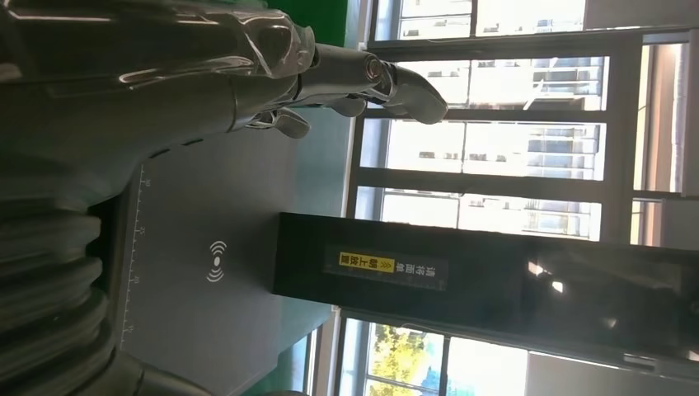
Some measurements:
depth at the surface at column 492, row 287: 52.2 centimeters.
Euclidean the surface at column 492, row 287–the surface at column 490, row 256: 4.5 centimeters.
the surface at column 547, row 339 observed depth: 49.5 centimeters.
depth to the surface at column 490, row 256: 52.7 centimeters.
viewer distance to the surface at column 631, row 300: 47.4 centimeters.
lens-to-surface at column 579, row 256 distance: 49.4 centimeters.
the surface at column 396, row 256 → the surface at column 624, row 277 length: 31.3 centimeters.
